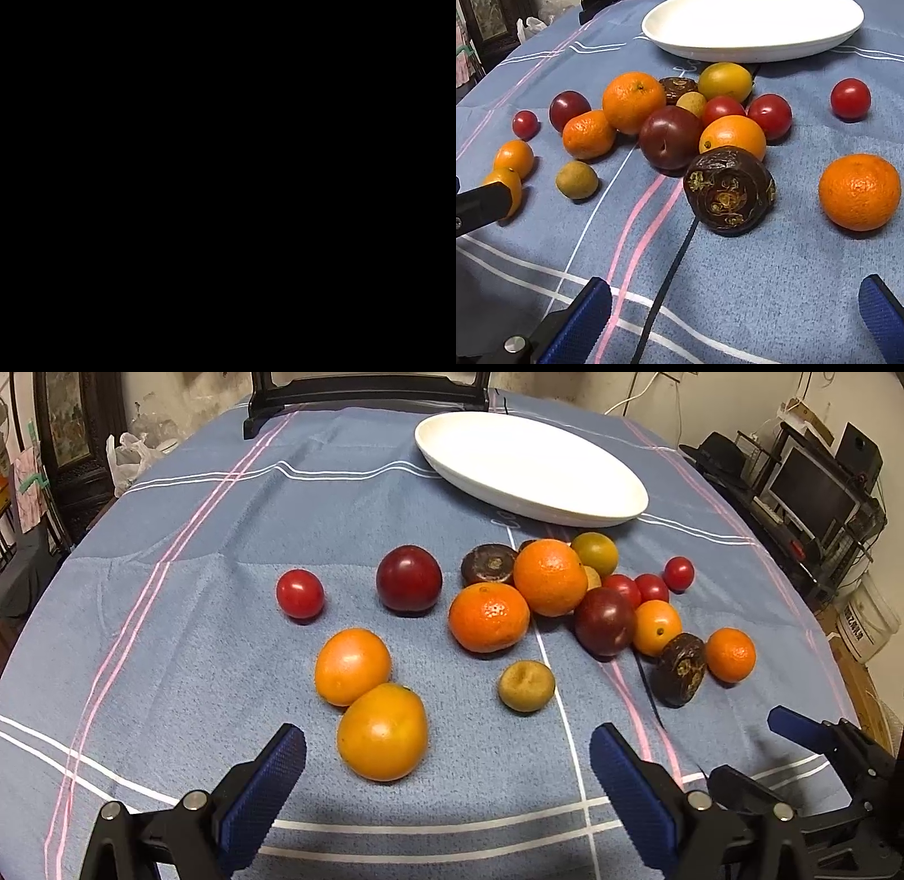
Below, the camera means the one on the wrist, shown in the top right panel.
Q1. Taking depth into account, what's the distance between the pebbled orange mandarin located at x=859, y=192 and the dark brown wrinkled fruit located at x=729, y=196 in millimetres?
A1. 63 millimetres

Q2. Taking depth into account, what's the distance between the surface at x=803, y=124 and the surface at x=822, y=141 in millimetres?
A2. 23 millimetres

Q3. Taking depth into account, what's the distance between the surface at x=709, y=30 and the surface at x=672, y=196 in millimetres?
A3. 245 millimetres

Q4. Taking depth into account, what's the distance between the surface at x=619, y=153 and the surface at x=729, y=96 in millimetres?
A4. 93 millimetres

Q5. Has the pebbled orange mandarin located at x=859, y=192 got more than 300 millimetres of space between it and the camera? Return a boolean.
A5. false

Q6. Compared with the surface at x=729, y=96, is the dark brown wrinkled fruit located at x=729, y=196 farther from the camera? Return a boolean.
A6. false

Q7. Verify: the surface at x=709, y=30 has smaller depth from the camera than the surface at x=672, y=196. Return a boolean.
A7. false

